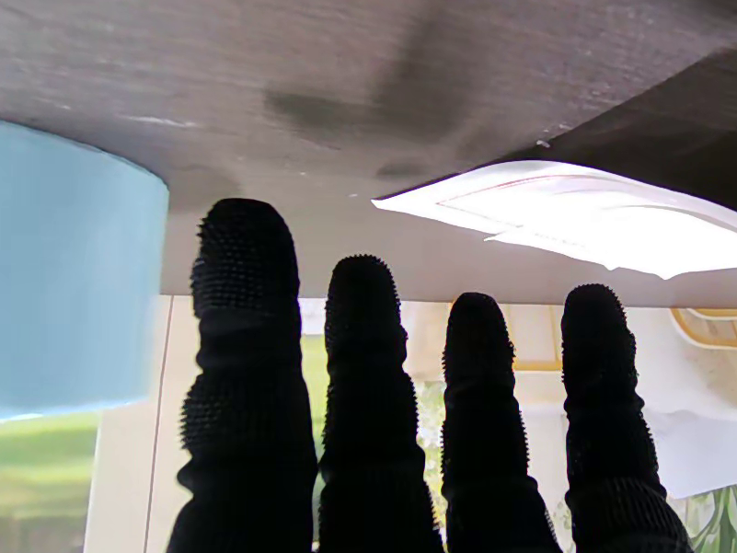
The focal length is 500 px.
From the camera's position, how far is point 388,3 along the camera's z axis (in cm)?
7.6

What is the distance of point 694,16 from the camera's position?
0.07 m

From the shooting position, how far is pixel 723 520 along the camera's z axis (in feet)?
1.60

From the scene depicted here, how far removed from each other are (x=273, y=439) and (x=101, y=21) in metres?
0.07

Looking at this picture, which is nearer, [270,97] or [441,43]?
[441,43]

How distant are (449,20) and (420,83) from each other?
0.02 metres

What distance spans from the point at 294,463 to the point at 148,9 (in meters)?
0.08

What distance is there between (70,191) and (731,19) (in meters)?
0.14

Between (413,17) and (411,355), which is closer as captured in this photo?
(413,17)

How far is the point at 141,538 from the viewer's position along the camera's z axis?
0.44m

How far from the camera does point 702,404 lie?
1.766 ft

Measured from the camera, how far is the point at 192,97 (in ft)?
0.36

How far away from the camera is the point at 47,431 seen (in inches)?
17.68

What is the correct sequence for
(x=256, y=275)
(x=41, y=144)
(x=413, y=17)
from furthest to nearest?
(x=41, y=144), (x=256, y=275), (x=413, y=17)

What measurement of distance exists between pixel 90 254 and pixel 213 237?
5.2cm

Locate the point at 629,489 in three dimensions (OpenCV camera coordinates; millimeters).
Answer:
(57, 47, 102)

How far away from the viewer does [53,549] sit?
0.43 metres

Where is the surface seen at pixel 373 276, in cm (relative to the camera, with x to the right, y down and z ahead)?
(0.2, 0.0, 11.1)

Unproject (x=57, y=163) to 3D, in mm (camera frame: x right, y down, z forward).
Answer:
(-70, -26, 131)

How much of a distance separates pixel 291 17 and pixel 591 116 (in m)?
0.07

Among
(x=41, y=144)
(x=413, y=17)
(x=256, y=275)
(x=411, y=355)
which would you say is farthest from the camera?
(x=411, y=355)

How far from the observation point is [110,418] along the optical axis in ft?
1.50

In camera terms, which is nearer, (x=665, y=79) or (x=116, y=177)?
(x=665, y=79)
